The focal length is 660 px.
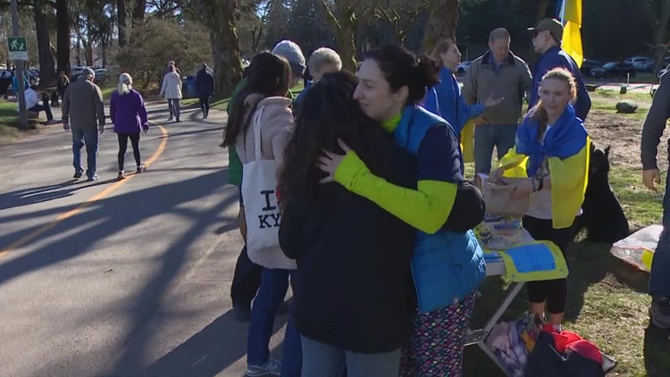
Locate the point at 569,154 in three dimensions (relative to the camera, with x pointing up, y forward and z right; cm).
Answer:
(19, 376, 133)

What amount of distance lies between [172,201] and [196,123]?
10744 mm

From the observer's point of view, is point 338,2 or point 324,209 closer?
point 324,209

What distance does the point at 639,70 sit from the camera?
51.0 meters

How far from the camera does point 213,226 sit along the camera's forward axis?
7332 mm

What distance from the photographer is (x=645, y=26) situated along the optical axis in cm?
5612

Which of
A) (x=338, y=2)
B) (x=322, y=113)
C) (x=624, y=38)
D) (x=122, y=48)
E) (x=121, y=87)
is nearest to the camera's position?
(x=322, y=113)

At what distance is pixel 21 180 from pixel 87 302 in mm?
6216

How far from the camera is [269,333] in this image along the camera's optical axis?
3.75 meters

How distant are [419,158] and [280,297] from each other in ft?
5.62

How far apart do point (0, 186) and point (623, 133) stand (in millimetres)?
11636

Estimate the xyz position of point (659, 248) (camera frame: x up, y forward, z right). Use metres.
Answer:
(-0.39, 4.26, 2.08)

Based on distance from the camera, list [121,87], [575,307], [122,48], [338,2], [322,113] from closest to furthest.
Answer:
[322,113] < [575,307] < [121,87] < [338,2] < [122,48]

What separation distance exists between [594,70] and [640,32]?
981 cm

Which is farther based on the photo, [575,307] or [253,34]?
[253,34]

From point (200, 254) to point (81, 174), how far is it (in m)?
5.21

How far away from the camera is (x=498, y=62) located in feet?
20.9

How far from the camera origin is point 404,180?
225cm

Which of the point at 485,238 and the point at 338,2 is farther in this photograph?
the point at 338,2

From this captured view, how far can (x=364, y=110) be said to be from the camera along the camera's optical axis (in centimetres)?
226

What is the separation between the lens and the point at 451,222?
2293mm

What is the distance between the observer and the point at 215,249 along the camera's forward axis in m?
6.45

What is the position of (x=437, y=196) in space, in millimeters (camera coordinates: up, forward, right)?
(-25, 2191, 337)
